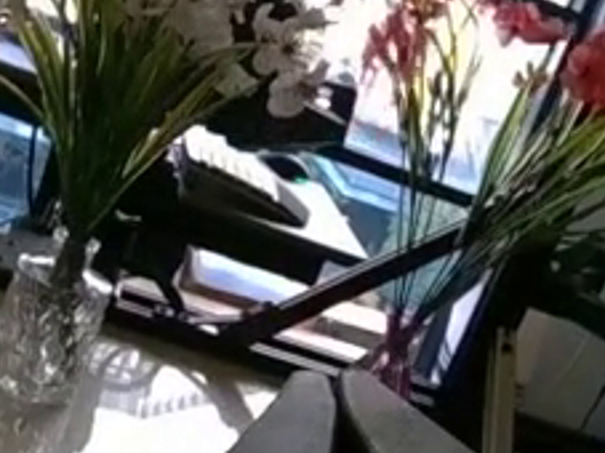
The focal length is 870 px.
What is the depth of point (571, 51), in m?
0.592
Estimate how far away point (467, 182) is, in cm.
72.5
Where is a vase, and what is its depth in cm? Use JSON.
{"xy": [49, 323], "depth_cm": 56.0}
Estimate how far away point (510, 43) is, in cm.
66.0
